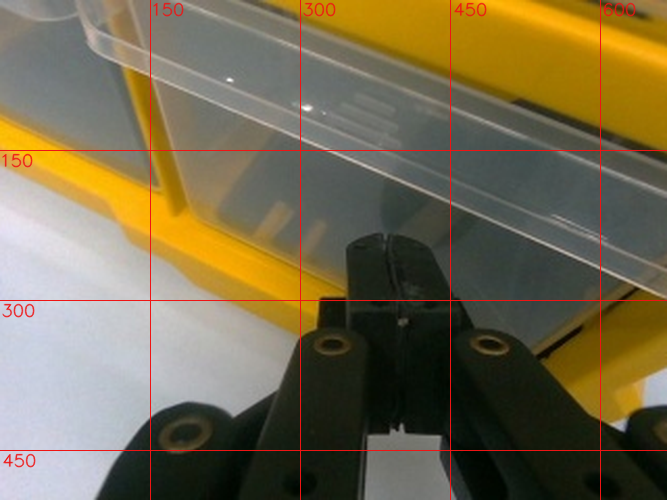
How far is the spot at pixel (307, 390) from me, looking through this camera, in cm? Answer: 6.3cm
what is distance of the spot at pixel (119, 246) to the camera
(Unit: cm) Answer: 16.8cm
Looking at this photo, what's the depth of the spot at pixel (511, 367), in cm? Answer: 6.7cm
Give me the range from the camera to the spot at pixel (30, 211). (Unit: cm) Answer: 17.2cm
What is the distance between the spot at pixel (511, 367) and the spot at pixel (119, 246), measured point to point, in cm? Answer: 14.7cm
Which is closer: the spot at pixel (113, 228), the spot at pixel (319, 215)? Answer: the spot at pixel (319, 215)
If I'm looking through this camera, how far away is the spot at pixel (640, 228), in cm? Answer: 6.8cm
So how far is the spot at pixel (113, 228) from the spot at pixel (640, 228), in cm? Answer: 16.7cm
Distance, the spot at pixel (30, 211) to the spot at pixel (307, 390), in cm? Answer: 16.0cm
